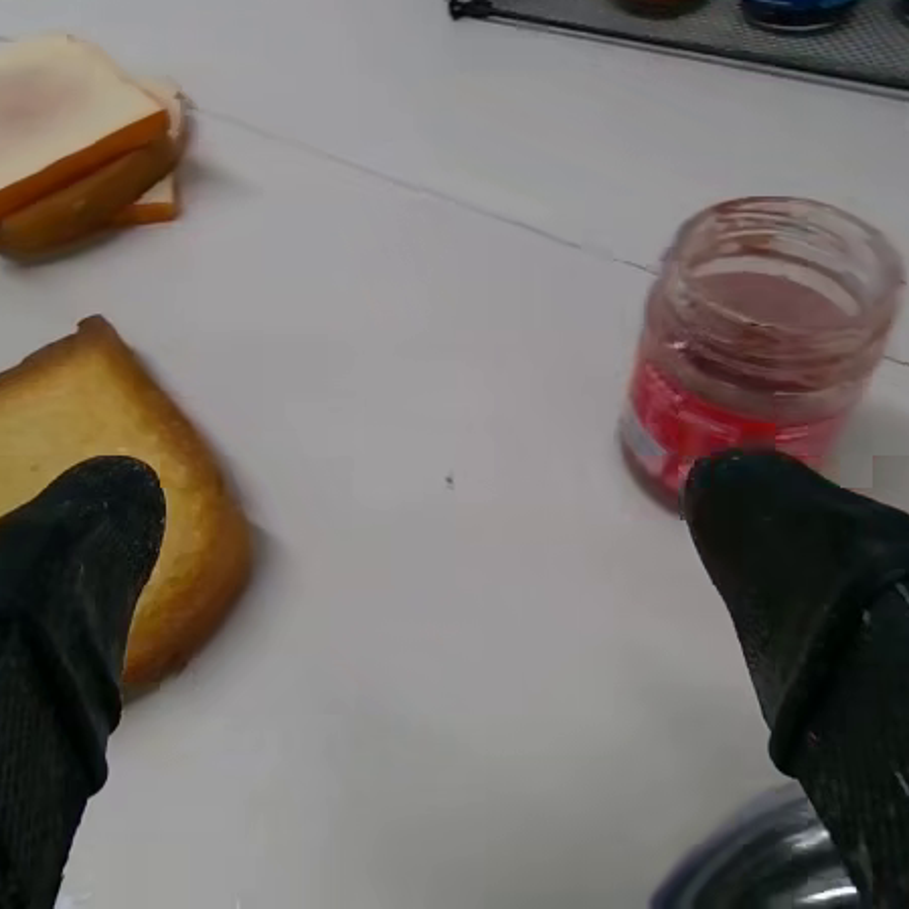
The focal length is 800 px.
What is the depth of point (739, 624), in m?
0.090
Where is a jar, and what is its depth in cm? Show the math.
Pixel: (752, 345)
Edges: (644, 317), (862, 393)
Span in the image = sqrt((862 - 644)^2 + (393 - 317)^2) = 231 px
Actual span ≈ 5.8 cm
Depth = focal length * actual span / span in the image = 800 * 5.8 / 231 = 20.1 cm
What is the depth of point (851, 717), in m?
0.070
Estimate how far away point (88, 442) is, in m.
0.264
